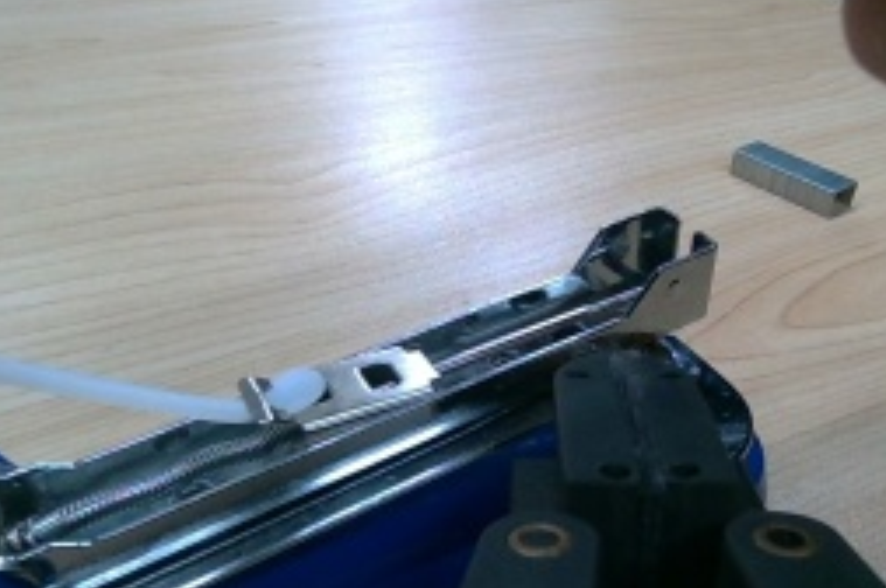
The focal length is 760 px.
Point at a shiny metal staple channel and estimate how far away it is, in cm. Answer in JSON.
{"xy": [499, 334], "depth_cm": 9.9}
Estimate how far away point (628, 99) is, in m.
0.281
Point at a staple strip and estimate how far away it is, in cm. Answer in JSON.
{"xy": [793, 176], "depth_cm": 21.9}
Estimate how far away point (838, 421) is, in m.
0.150
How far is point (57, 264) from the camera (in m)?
0.182
